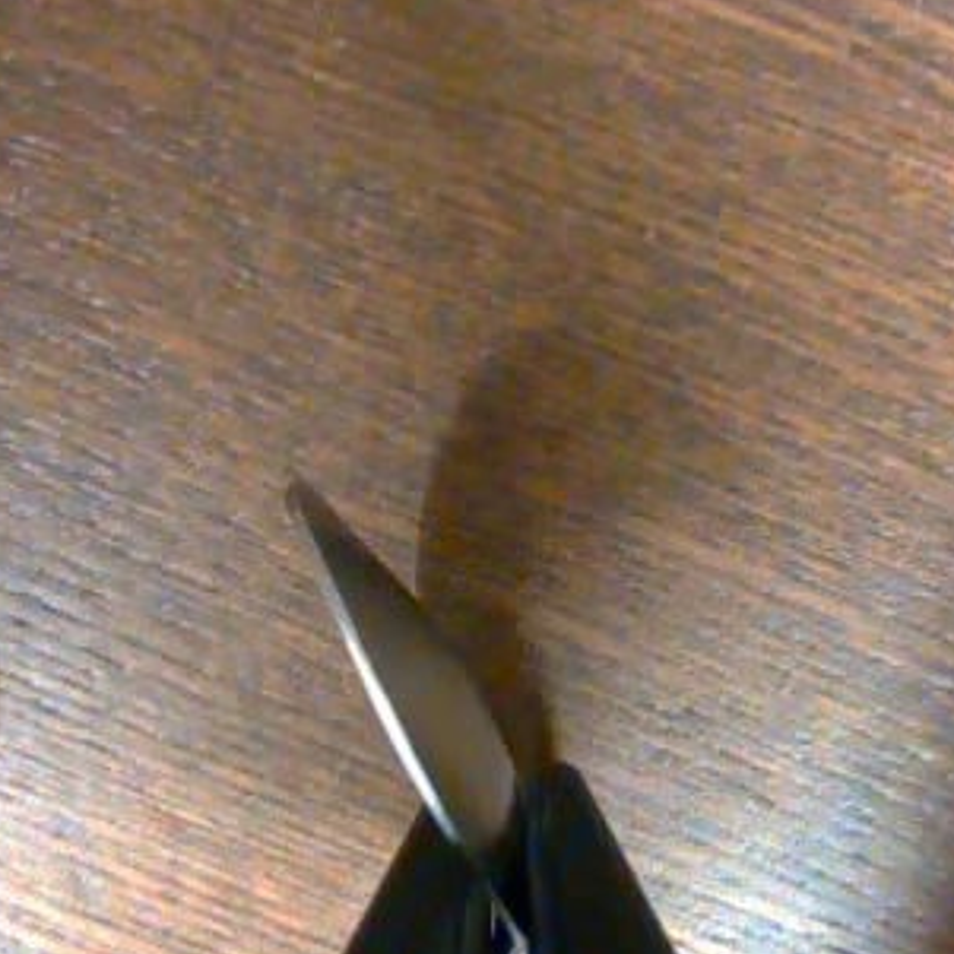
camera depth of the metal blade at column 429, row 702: 0.092 m
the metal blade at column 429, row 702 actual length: 0.034 m
